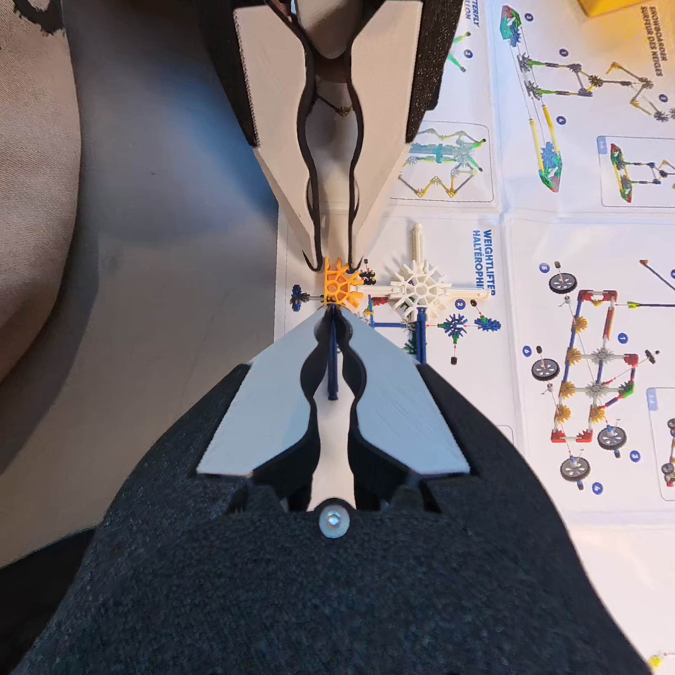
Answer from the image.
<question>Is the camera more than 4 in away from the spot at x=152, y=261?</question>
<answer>yes</answer>
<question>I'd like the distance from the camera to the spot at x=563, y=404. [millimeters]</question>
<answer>171 mm from the camera.</answer>
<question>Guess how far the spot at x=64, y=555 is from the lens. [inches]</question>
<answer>Somewhere near 5.3 in.</answer>
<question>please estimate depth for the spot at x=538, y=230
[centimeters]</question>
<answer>Approximately 18.5 cm.</answer>
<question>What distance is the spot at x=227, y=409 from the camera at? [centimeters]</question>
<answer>Depth: 7.8 cm.</answer>
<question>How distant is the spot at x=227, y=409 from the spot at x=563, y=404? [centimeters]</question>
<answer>19.2 cm</answer>
